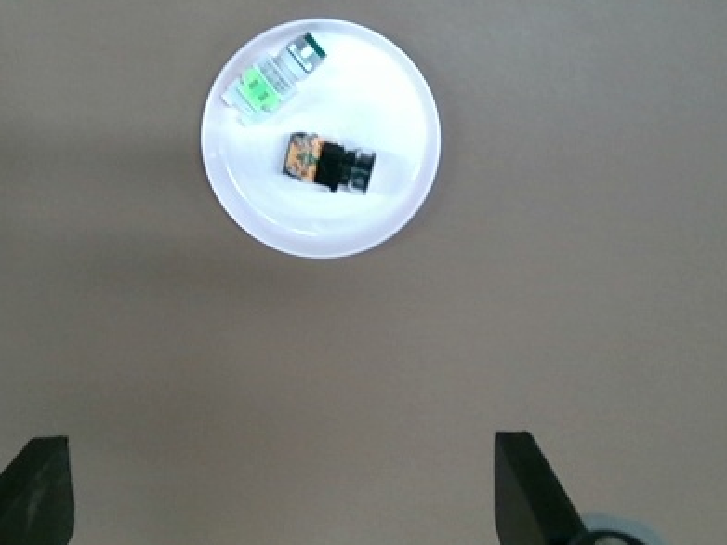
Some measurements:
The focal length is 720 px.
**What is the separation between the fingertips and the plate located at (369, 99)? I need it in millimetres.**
Approx. 421mm.

